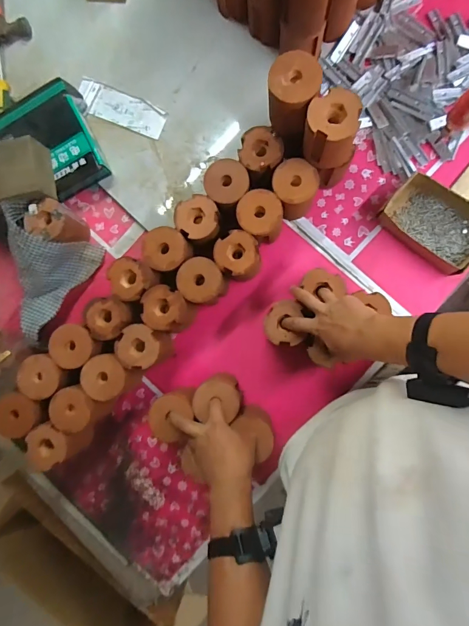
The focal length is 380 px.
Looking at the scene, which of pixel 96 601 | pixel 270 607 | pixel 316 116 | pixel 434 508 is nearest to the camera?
pixel 434 508

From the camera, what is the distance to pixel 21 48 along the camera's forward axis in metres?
0.752

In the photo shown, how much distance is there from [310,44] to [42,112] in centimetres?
49.3

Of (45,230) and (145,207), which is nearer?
(45,230)

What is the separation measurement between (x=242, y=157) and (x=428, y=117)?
1.163 ft

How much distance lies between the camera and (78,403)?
2.159ft

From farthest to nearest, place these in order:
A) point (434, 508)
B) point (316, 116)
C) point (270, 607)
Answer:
point (316, 116) > point (270, 607) > point (434, 508)

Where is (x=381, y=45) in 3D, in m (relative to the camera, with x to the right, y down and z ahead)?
(0.270, -0.492, 0.701)

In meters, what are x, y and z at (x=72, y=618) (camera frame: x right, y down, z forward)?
(-0.370, 0.697, 0.871)

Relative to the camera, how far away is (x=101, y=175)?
754 mm

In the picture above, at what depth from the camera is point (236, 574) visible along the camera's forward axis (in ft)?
1.484

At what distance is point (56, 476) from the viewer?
730mm

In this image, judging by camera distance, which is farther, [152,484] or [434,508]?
[152,484]

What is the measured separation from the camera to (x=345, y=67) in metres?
0.714

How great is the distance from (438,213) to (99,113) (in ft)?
2.202

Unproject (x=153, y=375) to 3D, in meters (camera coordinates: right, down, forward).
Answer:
(-0.153, 0.119, 0.720)

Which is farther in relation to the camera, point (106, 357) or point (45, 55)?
point (45, 55)

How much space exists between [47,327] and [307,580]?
60.7 cm

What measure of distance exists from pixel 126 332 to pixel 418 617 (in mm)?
540

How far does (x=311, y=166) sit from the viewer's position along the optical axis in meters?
0.633

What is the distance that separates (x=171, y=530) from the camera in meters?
0.707

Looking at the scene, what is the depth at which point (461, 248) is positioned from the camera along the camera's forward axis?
67.4 cm

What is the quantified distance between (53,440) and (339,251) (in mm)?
615
